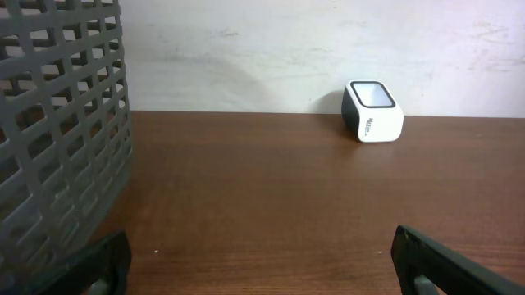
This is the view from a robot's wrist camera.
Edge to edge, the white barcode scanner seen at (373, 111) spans 12.2 centimetres.
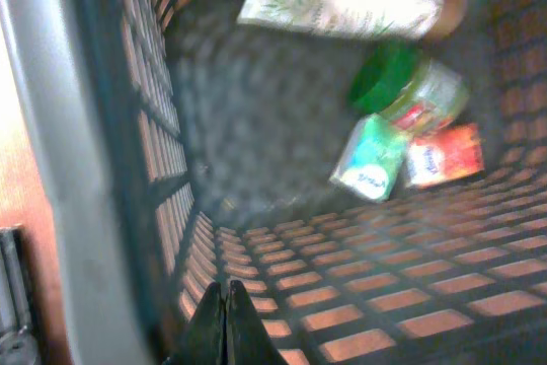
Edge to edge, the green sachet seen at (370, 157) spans 5.8 centimetres.
